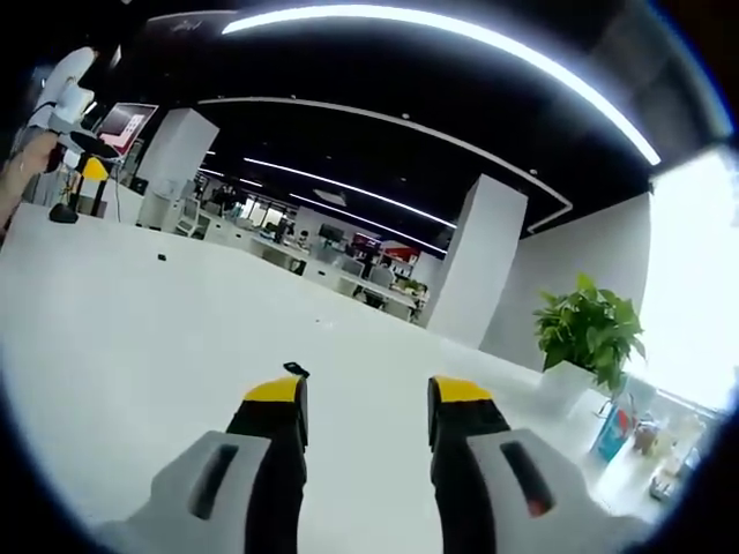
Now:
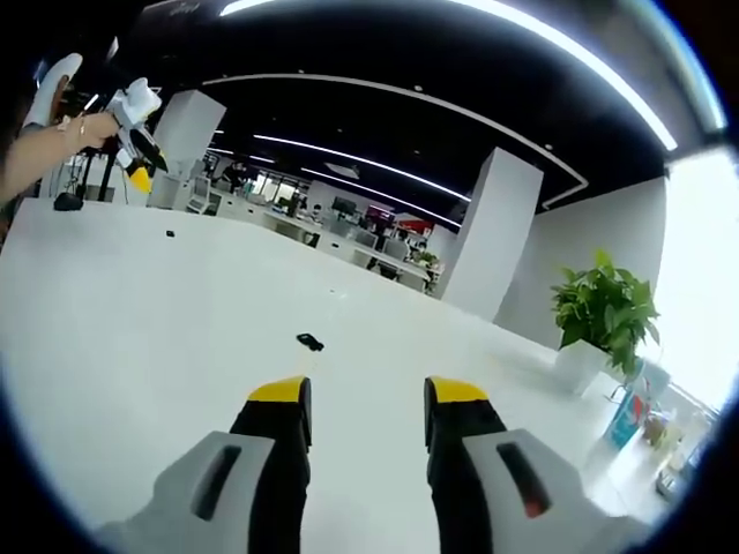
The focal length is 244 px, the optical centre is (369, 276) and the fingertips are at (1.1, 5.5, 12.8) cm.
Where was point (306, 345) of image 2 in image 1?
[292, 372]
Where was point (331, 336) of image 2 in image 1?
[319, 363]
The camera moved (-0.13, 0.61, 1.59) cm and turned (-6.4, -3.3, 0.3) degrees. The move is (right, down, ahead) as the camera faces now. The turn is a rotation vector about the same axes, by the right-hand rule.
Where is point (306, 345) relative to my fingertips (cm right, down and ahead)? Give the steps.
In image 1: (292, 372)
Lens distortion: small
Without the rotation = (292, 372) rotated by (6.4, 3.3, -0.3) degrees = (310, 341)
Disparity in x = 310 − 306 = 4 px, too small to triangulate
Estimated depth ≈ 26.1 cm
Right of the camera ≈ -7.0 cm
Down from the camera ≈ 7.8 cm
Offset = (right, down, depth) − fingertips = (-7.0, 7.8, 26.1) − (1.1, 5.5, 12.8) = (-8.1, 2.3, 13.3) cm
Between the fingers? no
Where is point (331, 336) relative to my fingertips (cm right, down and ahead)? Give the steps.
In image 1: (319, 363)
Lens distortion: small
Without the rotation = (319, 363) rotated by (6.4, 3.3, -0.3) degrees = (335, 333)
Disparity in x = 335 − 331 = 4 px, too small to triangulate
Estimated depth ≈ 31.0 cm
Right of the camera ≈ -4.9 cm
Down from the camera ≈ 7.9 cm
Offset = (right, down, depth) − fingertips = (-4.9, 7.9, 31.0) − (1.1, 5.5, 12.8) = (-6.0, 2.4, 18.2) cm
Between the fingers? no
